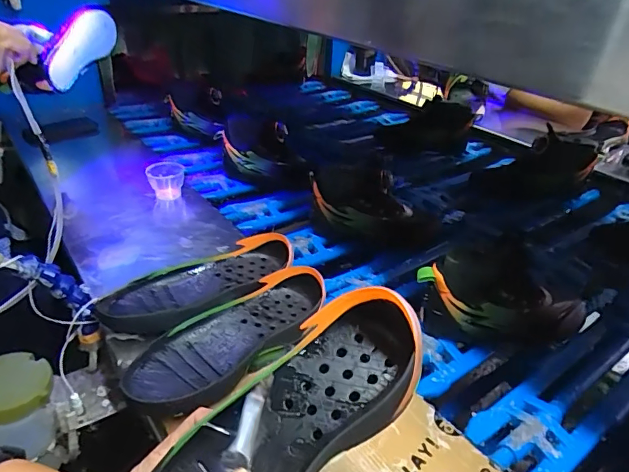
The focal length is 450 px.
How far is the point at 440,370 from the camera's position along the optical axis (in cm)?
55.7

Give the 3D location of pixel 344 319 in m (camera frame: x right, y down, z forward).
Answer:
(0.022, 0.061, 0.331)

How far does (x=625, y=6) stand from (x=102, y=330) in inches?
22.07

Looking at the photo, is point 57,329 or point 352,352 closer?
point 352,352

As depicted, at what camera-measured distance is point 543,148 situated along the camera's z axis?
95.2cm

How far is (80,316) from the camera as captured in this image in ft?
1.636

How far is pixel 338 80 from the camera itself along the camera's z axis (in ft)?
5.381

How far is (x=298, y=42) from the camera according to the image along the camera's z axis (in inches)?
56.91

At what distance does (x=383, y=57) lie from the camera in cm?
169.4

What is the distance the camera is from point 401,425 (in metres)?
0.440

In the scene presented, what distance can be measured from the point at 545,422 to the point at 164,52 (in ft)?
4.493

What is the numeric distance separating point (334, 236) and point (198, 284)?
27.8 cm

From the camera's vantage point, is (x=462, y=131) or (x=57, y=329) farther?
(x=462, y=131)

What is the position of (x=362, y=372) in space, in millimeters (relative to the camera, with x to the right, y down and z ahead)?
(33, 93, 309)

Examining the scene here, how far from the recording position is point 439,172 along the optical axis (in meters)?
1.144

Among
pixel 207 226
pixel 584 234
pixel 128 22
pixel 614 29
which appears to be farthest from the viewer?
pixel 128 22

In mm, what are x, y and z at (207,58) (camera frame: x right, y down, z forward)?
(-343, -570, 1456)

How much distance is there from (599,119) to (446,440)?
3.768 feet

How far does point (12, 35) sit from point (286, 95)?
1025 mm

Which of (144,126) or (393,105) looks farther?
(393,105)

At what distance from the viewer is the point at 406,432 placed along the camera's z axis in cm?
43.5

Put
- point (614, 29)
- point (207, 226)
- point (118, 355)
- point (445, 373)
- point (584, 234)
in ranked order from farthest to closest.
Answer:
point (584, 234) > point (207, 226) > point (445, 373) > point (118, 355) > point (614, 29)

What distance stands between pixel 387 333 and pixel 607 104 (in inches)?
8.64
